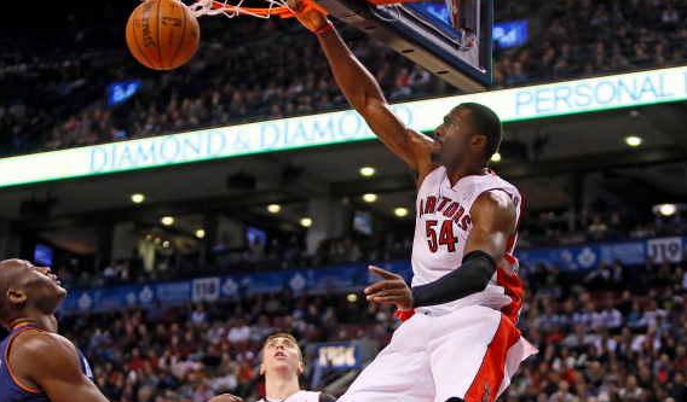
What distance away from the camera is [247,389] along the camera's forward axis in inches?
555

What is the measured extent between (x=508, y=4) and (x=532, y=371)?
8.50 meters

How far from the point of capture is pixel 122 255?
2390 cm

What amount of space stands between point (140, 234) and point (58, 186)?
338cm

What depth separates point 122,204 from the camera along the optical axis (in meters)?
23.1

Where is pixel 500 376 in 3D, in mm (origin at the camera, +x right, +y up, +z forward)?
(613, -687, 3773)

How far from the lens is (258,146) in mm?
17158

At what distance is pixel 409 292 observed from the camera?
3.18m

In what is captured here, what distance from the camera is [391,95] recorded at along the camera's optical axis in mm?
16524

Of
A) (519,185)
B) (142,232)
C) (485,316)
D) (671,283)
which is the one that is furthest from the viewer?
(142,232)

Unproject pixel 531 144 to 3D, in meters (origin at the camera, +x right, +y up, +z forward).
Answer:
(3.54, 1.07, 18.12)

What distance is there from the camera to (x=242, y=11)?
4.92 meters

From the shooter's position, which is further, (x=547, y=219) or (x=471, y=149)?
(x=547, y=219)

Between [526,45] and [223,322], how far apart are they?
7332mm

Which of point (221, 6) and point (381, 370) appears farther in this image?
point (221, 6)

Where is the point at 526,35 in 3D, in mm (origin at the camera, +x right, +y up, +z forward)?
(3344, 3025, 17562)

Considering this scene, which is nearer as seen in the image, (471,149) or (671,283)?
(471,149)

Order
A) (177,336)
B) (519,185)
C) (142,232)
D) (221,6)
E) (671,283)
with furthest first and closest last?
(142,232)
(519,185)
(177,336)
(671,283)
(221,6)

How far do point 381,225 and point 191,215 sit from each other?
15.2 ft

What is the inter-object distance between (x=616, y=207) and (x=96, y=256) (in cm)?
1290

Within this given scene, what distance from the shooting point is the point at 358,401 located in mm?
3769

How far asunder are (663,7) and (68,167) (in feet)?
37.3

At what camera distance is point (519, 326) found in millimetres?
13798
